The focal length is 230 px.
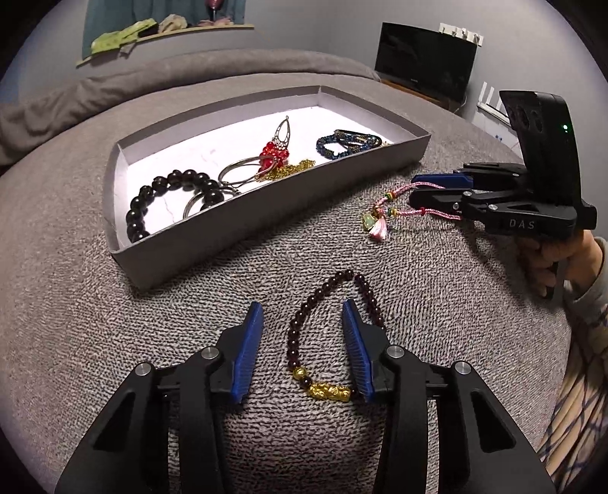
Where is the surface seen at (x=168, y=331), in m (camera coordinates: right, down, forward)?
(-0.068, 0.040, 0.098)

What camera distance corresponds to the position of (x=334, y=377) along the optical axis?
0.09 metres

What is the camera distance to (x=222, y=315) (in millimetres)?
108

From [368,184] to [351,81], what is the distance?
2.250ft

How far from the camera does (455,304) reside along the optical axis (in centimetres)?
11.7

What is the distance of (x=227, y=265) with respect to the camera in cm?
12.7

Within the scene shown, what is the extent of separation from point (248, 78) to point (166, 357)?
0.72m

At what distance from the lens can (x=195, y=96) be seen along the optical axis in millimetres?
402

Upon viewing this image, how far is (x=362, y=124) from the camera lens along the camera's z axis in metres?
0.27

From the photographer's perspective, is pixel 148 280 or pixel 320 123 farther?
pixel 320 123

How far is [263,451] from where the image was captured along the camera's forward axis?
2.66 inches

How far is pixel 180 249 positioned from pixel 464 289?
0.17 meters

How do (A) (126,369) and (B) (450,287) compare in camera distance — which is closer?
(A) (126,369)

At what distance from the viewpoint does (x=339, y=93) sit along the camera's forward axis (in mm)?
274

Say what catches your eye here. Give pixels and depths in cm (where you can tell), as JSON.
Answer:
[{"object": "pink cord bracelet", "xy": [384, 217]}, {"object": "grey tray", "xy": [236, 224], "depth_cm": 12.7}, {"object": "red earring", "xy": [274, 152], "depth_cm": 19.3}, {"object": "gold chain", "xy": [293, 169]}, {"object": "dark red bead bracelet", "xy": [329, 334]}, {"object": "black bead bracelet", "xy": [171, 198]}]

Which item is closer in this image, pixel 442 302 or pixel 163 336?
pixel 163 336

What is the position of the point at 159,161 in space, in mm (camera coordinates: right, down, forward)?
(-152, -95, 199)

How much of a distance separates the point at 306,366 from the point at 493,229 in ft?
0.47
